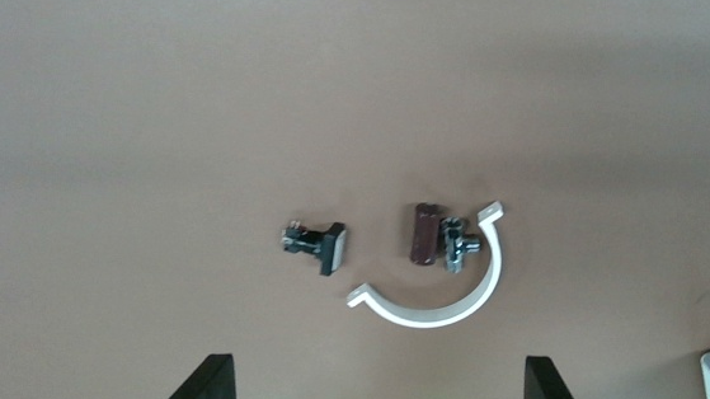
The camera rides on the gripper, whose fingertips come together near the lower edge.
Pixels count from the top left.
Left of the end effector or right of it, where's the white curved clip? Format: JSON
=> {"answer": "right"}
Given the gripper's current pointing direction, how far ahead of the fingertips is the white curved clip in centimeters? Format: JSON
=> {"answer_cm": 38.9}
